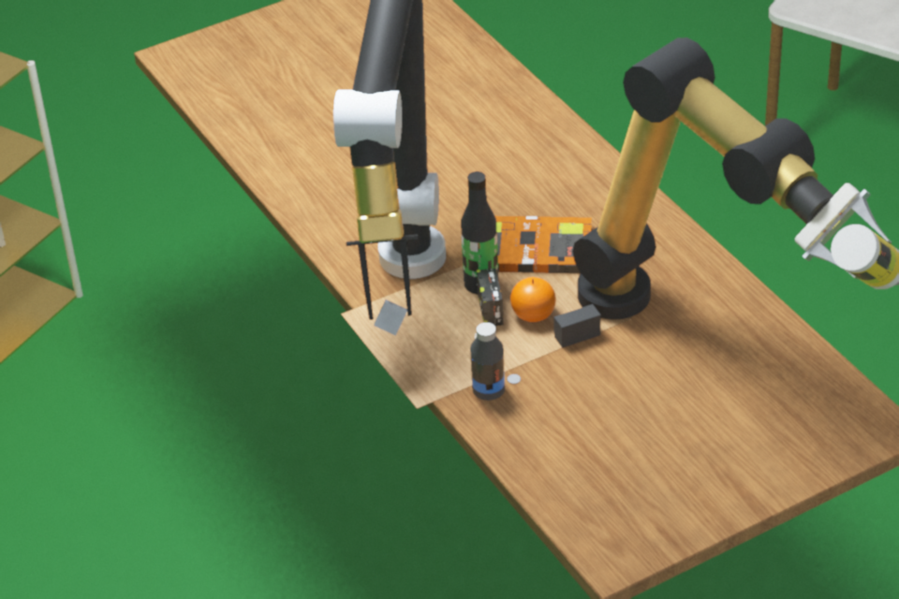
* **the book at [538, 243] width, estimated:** 0.13 meters.
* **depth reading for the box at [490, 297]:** 3.56 meters.
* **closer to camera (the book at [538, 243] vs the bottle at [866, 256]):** The bottle.
